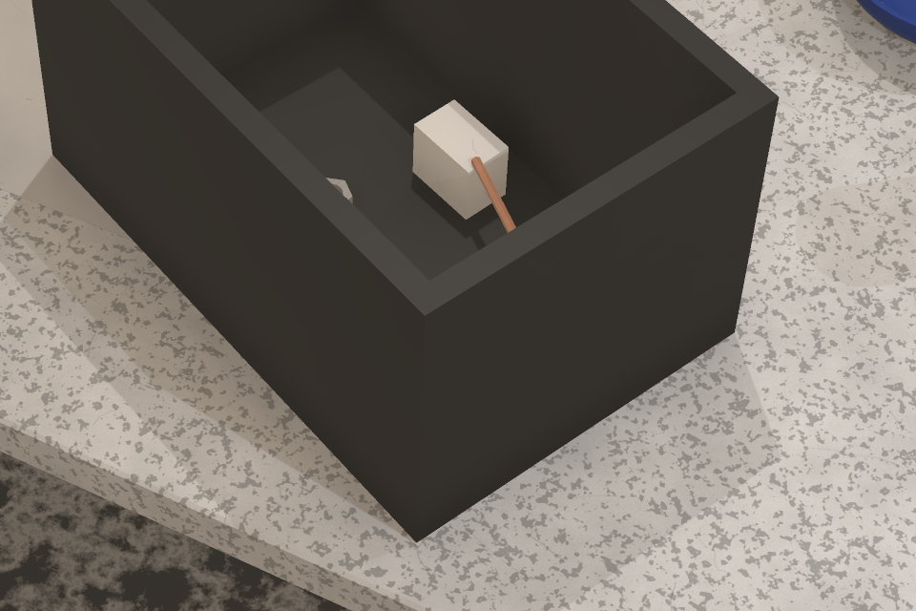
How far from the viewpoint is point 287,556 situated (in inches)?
47.52

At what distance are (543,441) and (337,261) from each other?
164 millimetres

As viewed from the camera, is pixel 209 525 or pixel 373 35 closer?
pixel 209 525

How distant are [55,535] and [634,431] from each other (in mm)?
1020

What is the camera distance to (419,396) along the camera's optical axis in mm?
1119

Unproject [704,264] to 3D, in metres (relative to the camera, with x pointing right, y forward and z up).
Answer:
(0.114, 1.216, 0.019)

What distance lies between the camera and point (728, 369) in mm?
1275

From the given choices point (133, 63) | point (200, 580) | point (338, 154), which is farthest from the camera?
point (200, 580)

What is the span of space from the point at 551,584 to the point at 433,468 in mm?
81

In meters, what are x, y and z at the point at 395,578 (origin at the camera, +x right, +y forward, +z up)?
(-0.028, 1.195, -0.124)

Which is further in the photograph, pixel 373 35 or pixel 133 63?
pixel 373 35

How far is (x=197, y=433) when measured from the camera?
124.1 centimetres

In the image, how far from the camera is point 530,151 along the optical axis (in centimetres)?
133.7

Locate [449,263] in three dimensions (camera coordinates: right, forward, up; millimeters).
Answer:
(-4, 1306, 21)

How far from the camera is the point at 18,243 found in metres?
1.309

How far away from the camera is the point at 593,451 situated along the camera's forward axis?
1242 mm

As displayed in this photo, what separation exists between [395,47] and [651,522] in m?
0.322

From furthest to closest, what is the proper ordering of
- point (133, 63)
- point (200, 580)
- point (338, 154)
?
point (200, 580)
point (338, 154)
point (133, 63)

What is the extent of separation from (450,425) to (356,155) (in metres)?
0.240

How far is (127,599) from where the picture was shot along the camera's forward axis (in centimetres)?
213.6

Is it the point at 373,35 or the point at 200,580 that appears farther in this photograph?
the point at 200,580

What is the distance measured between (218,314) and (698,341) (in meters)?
0.233

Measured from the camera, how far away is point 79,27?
1.225 m
